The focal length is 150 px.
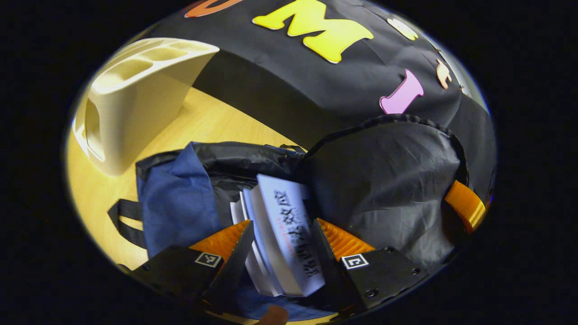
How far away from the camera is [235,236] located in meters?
0.103

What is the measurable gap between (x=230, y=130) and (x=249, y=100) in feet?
0.497

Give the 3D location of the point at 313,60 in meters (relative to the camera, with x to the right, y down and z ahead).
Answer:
(0.080, -0.373, 0.333)

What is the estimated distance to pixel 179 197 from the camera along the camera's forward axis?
12.6 centimetres

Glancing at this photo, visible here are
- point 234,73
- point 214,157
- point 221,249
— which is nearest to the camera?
point 221,249

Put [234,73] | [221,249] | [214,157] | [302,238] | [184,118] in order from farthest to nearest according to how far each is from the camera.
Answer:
[234,73] → [184,118] → [214,157] → [302,238] → [221,249]

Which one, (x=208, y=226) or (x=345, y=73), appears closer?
(x=208, y=226)

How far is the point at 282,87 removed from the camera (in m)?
0.389

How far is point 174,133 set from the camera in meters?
0.211

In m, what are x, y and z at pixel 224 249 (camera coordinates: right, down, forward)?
(-0.045, 0.069, 0.078)

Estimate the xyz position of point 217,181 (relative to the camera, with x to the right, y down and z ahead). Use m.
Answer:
(-0.100, 0.027, 0.186)

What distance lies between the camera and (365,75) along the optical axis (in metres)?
0.349

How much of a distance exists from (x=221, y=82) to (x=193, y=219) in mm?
452

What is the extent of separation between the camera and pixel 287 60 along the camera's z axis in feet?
1.087

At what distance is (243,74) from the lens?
34.7cm

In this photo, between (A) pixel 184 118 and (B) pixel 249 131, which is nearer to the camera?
(A) pixel 184 118

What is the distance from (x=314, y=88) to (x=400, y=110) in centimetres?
34.9

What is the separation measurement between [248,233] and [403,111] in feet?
2.077

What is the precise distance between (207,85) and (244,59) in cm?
15.9

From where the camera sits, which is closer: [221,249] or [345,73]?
[221,249]

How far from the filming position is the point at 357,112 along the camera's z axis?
0.444 metres

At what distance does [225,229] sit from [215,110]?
1.262ft

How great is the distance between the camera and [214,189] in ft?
0.577
